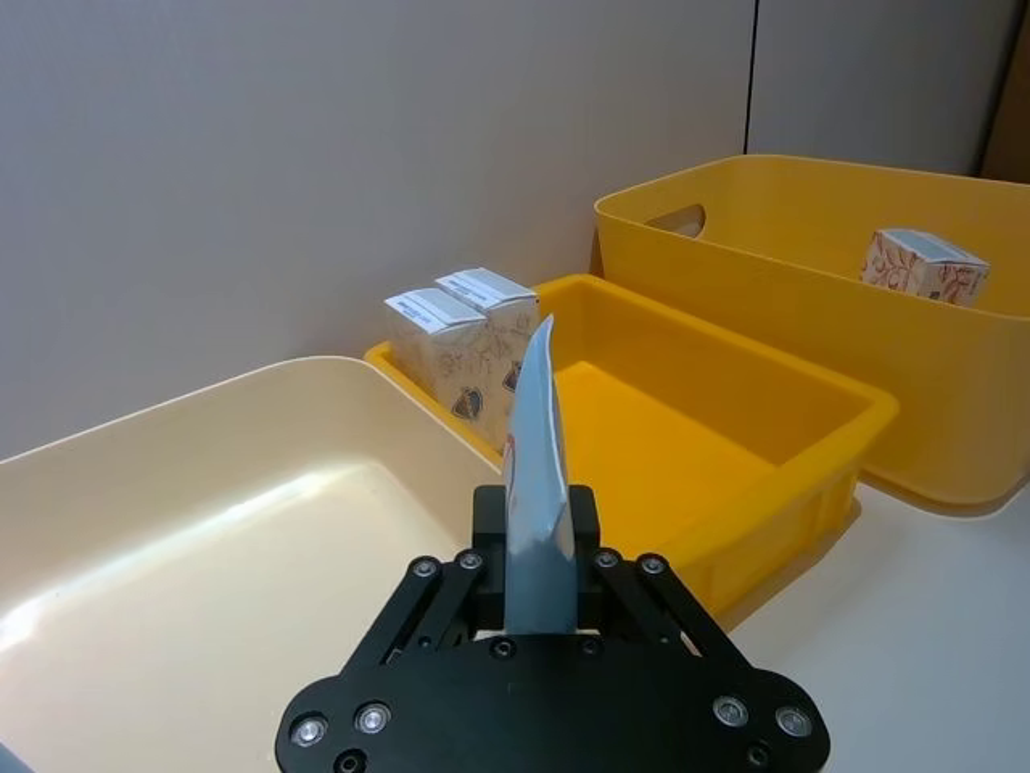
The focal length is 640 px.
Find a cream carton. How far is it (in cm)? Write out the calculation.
Position in the image: (921, 264)
Opposite edges: (867, 250), (984, 281)
Size in pixels = √((984 − 867)² + (281 − 250)²) = 121 px
Actual size ≈ 6.8 cm
Distance = focal length × actual size ÷ size in pixels = 640 × 6.8 ÷ 121 = 36.0 cm
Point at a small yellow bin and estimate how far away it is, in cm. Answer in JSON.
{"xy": [716, 446], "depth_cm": 38.9}
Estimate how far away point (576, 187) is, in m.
0.451
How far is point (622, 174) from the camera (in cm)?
47.1
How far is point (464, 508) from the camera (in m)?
0.315
